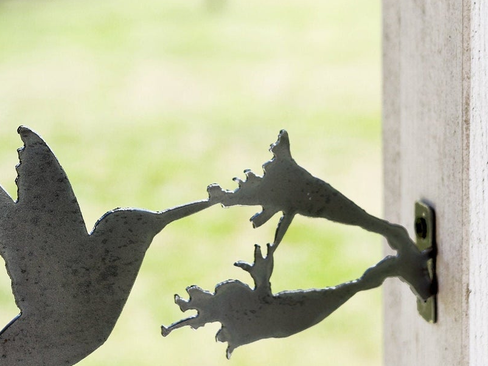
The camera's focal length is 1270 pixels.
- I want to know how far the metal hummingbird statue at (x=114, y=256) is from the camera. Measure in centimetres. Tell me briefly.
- The range from the camera to the metal hummingbird statue at (x=114, y=256) is 53.6 centimetres.
